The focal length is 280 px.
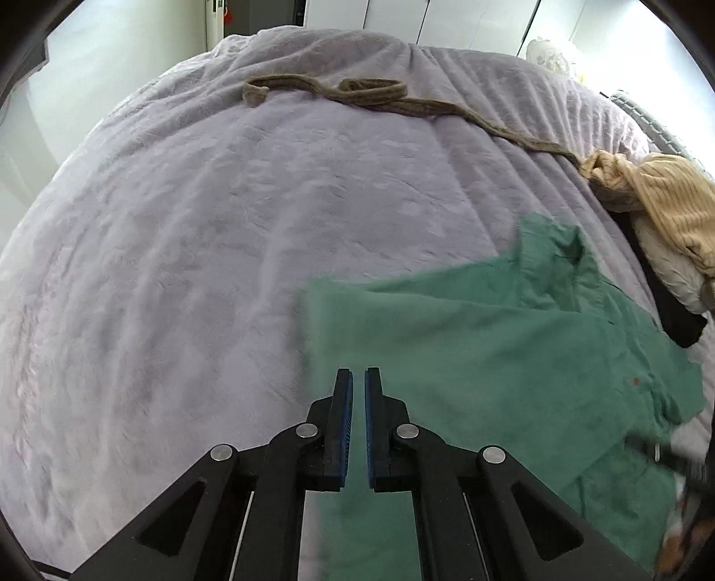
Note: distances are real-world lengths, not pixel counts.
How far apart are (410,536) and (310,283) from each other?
0.196m

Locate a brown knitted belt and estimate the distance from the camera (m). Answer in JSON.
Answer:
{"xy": [380, 96], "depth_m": 0.381}

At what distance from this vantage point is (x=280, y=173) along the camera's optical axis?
10.28 inches

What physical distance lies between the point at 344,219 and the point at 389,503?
230mm

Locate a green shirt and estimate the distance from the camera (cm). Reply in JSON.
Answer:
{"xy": [492, 358], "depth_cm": 19.7}

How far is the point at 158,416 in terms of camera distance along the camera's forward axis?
0.140 m

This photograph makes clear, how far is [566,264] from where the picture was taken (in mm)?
272

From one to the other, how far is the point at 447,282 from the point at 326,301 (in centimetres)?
10.3

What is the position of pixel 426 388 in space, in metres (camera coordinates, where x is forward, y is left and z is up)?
(0.177, -0.047, -0.057)

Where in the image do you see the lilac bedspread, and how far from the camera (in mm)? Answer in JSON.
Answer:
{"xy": [201, 246], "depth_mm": 205}

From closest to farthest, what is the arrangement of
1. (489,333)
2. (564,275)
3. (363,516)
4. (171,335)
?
(363,516)
(171,335)
(489,333)
(564,275)

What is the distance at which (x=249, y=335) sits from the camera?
7.10 inches

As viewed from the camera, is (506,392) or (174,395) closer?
(174,395)

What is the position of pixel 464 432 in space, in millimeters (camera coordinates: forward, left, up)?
(171, -76, -91)

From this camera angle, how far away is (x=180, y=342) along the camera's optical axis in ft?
0.548

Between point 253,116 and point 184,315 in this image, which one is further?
point 253,116

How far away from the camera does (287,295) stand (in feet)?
0.653

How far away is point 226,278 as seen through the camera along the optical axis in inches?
7.72

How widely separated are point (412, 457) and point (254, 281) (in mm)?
173

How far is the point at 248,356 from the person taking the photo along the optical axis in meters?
0.173
